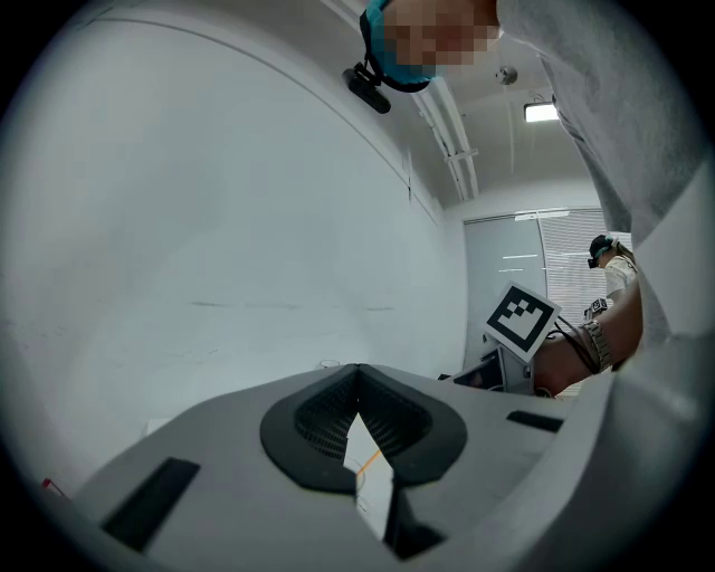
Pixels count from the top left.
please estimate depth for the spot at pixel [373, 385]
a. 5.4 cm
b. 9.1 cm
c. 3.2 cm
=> b
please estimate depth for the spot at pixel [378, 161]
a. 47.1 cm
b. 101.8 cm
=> b
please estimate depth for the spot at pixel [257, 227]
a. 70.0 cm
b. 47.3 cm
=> b
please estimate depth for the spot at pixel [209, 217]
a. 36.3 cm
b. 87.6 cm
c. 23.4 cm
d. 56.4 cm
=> a
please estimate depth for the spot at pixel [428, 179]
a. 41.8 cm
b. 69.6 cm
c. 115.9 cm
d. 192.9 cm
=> d
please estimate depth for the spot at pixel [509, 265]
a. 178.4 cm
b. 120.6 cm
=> a
